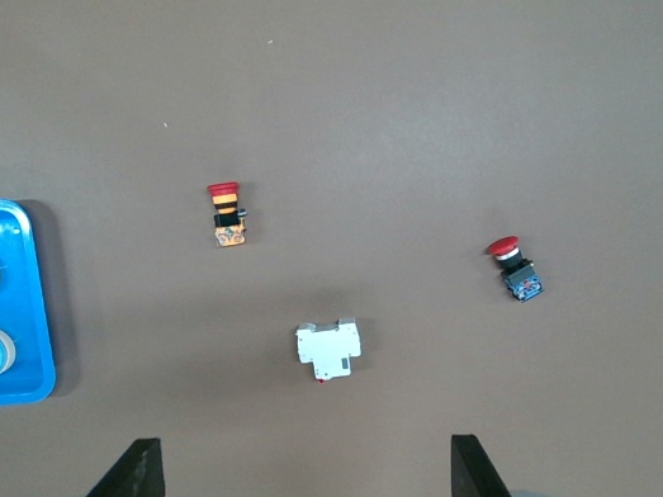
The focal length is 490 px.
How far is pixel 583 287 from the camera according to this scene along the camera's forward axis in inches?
24.58

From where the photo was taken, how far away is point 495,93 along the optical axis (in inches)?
23.96

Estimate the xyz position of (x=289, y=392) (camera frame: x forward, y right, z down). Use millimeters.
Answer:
(650, -56, 193)

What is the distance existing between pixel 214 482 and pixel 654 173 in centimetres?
70.7

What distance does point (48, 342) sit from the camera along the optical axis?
24.57 inches

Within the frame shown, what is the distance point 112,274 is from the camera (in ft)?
2.116

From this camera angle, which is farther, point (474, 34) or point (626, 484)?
point (626, 484)

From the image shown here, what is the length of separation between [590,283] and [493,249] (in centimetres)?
13.9

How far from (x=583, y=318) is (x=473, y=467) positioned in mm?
583

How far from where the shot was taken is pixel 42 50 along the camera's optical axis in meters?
0.624

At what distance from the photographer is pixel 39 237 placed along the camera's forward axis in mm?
644

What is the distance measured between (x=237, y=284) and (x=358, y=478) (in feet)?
1.023

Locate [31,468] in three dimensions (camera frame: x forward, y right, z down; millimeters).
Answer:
(674, -420, 307)

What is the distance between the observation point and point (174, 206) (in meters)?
0.635

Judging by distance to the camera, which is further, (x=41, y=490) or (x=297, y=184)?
(x=41, y=490)

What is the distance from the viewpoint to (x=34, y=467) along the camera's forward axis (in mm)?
673

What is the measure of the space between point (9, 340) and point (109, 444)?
193 mm

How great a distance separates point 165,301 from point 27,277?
185mm

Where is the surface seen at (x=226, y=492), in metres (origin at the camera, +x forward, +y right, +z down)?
(0.666, -0.146, 0.338)

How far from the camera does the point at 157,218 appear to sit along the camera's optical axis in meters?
0.637

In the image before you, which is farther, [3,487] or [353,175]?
[3,487]
